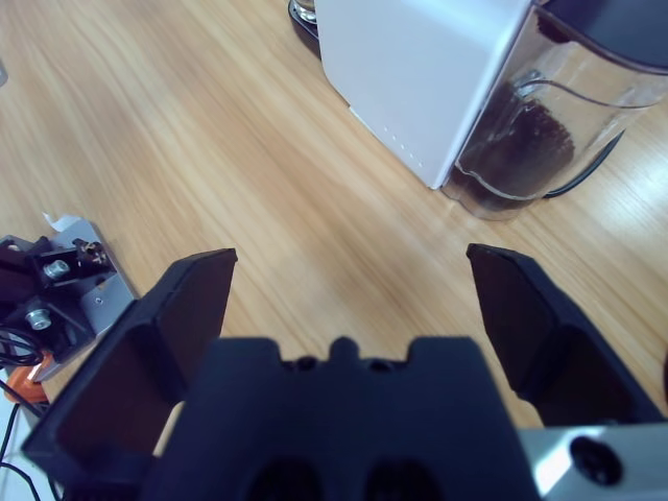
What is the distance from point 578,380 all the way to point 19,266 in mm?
338

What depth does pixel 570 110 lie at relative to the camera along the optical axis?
154 millimetres

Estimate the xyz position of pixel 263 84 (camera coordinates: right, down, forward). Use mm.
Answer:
(-84, -193, 329)

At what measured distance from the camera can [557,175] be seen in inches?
8.24

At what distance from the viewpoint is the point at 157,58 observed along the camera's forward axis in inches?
13.61

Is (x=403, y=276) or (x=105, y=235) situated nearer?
(x=403, y=276)

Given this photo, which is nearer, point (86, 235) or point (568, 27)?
point (568, 27)

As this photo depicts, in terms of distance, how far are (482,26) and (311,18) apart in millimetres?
244

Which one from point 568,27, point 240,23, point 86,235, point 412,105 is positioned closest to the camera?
point 568,27

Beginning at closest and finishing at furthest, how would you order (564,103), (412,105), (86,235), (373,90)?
(564,103) < (412,105) < (373,90) < (86,235)

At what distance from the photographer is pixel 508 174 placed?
217 mm

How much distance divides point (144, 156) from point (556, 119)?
13.75 inches

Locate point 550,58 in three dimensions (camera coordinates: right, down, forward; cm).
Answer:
(9.6, -9.5, 14.0)

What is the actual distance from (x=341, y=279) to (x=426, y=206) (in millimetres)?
103

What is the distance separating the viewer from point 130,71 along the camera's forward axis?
343 mm

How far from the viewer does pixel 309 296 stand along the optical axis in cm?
26.8

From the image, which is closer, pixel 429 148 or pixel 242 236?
pixel 429 148

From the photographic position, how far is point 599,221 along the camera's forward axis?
0.274 m

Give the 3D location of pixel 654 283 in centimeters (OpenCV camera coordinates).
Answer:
(26.6, 1.5, 25.7)

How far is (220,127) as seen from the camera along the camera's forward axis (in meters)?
0.317

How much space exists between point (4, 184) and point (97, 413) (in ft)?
1.361

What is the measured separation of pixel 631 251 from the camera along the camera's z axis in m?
0.265

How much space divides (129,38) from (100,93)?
83 mm
